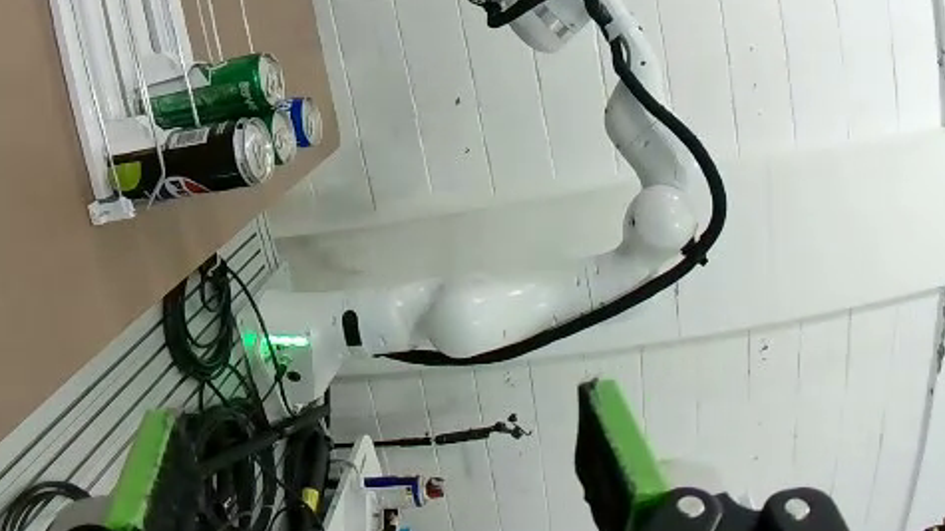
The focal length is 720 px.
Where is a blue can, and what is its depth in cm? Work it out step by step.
Position in the image: (303, 114)
Opposite edges: (291, 98), (317, 143)
Apparent size = √((317 − 291)² + (143 − 98)²) = 52 px
True size ≈ 5.3 cm
Distance from the camera = focal length × true size ÷ apparent size = 720 × 5.3 ÷ 52 = 73.4 cm
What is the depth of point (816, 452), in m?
2.46
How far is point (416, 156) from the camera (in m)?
2.24
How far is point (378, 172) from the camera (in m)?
2.28
